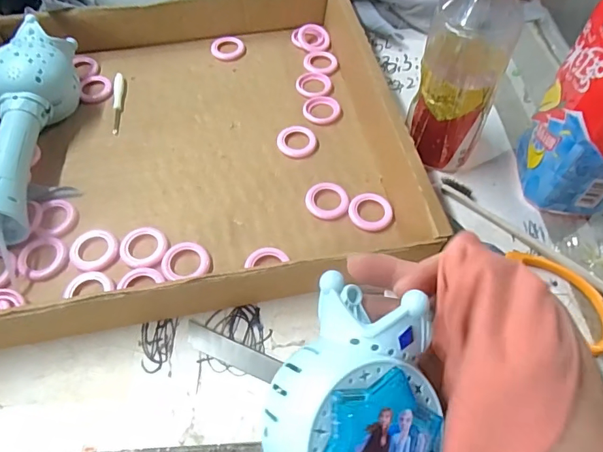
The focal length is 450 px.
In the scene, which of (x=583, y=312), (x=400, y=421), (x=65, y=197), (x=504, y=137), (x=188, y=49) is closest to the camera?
(x=400, y=421)

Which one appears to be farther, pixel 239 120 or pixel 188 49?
pixel 188 49

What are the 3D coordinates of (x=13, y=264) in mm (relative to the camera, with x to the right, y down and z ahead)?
(-224, 30, 350)

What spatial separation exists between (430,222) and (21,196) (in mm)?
319

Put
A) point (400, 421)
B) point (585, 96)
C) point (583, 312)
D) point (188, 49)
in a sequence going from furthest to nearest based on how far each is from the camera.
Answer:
point (188, 49) > point (583, 312) > point (585, 96) > point (400, 421)

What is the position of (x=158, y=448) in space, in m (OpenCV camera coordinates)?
(-0.093, 0.145, 0.292)

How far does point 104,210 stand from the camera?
386 mm

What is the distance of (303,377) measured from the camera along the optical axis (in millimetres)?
189

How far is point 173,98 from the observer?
1.547 ft

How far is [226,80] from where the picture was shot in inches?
19.32

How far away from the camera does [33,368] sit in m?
0.323

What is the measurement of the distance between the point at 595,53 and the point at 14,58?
47.2cm

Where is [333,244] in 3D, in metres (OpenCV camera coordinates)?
(0.026, 0.015, 0.373)

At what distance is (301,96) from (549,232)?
0.881ft

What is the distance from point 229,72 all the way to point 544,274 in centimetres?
37.2

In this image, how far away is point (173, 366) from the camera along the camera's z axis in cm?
32.3

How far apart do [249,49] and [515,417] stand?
46.2 cm

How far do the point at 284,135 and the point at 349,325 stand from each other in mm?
272

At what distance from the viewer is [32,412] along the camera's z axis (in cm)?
30.5

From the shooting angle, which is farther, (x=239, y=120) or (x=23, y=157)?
(x=239, y=120)

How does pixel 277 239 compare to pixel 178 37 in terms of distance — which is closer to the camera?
pixel 277 239

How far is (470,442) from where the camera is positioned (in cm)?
18.1

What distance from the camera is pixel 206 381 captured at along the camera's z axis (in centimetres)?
31.8
